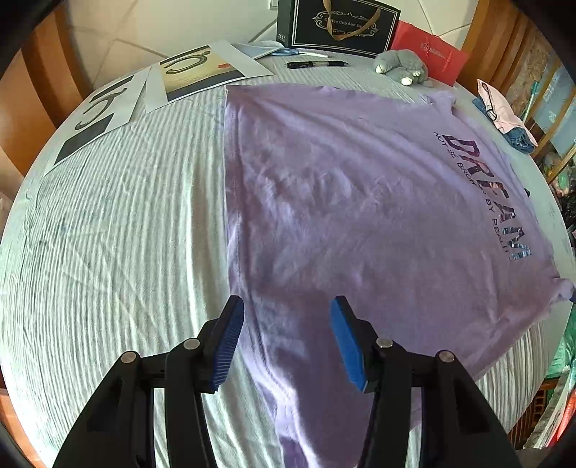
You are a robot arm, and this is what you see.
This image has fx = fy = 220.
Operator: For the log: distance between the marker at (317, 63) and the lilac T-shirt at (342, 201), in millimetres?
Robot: 337 mm.
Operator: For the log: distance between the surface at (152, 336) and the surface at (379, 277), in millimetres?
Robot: 172 mm.
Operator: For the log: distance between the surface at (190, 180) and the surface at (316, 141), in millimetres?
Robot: 128 mm.
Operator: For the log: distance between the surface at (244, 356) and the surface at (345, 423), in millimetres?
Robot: 83 mm.
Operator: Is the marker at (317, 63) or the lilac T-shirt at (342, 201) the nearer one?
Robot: The lilac T-shirt.
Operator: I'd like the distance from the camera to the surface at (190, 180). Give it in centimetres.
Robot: 18.5 cm.
